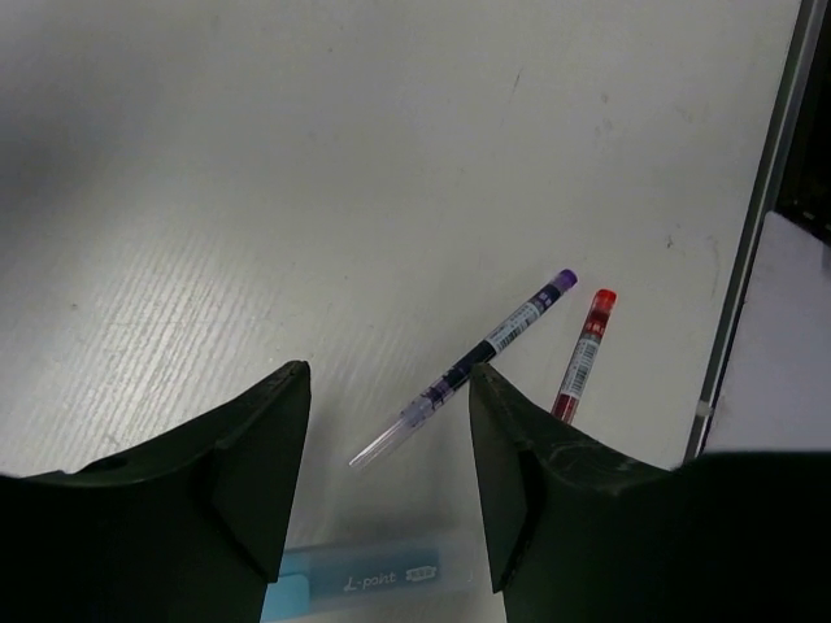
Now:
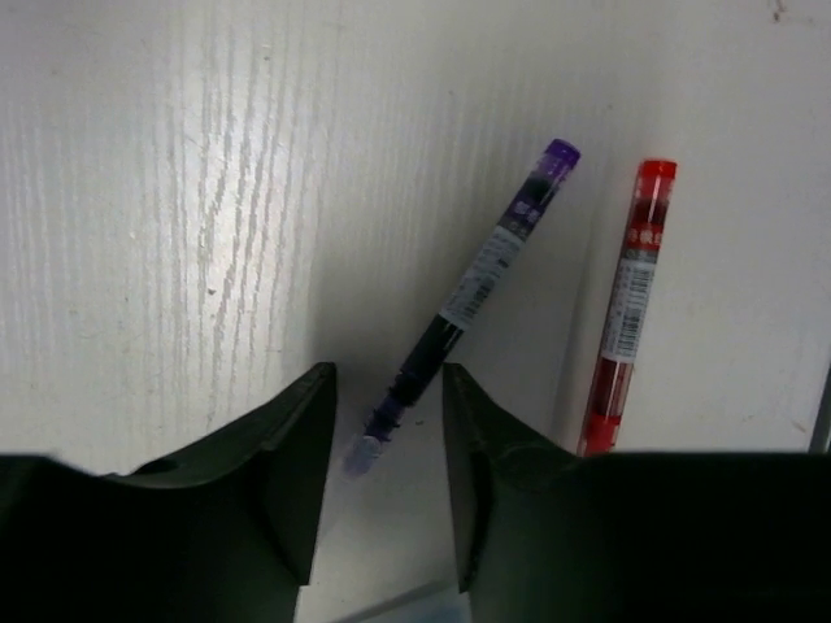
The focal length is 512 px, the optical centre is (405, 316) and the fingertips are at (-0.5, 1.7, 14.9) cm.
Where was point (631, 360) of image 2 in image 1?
[578, 397]
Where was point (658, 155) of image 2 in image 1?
[607, 288]
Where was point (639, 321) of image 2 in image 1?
[586, 374]
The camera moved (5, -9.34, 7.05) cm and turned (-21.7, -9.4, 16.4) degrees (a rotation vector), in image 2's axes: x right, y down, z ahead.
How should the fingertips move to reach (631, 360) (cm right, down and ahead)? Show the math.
In image 1: (578, 397)
Lens distortion: small
Without the rotation = (578, 397) rotated by (21.7, 9.4, -16.4) degrees = (674, 129)
Parallax in y = 129 - 360 = -231 px
Pixels from centre = 129 - 316 = -187 px
Depth = (focal length * move down - pixels from centre * move ahead) / parallax = (512 * (-9.34) - (-187) * 7.05) / (-231) = (-4782.08 - (-1318.35)) / (-231) = -3463.73 / (-231) = 15.0 cm
Right of the camera = (x - centre x) * depth / focal length = (631 - 405) * 15.0 / 512 = 6.6 cm
Down from the camera = (y - centre y) * depth / focal length = (360 - 316) * 15.0 / 512 = 1.3 cm
From the fingertips = (right, down, depth) - fingertips = (6.6, 1.3, 15.0) - (-0.5, 1.7, 14.9) = (7.1, -0.4, 0.1) cm
Between the fingers? no
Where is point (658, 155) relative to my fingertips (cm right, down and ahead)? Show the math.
In image 1: (607, 288)
Lens distortion: small
Without the rotation = (607, 288) rotated by (21.7, 9.4, -16.4) degrees = (695, -18)
Parallax in y = -18 - 155 = -173 px
Pixels from centre = -18 - 316 = -334 px
Depth = (focal length * move down - pixels from centre * move ahead) / parallax = (512 * (-9.34) - (-334) * 7.05) / (-173) = (-4782.08 - (-2354.7)) / (-173) = -2427.38 / (-173) = 14.0 cm
Right of the camera = (x - centre x) * depth / focal length = (658 - 405) * 14.0 / 512 = 6.9 cm
Down from the camera = (y - centre y) * depth / focal length = (155 - 316) * 14.0 / 512 = -4.4 cm
From the fingertips = (right, down, depth) - fingertips = (6.9, -4.4, 14.0) - (-0.5, 1.7, 14.9) = (7.4, -6.1, -0.9) cm
Between the fingers? no
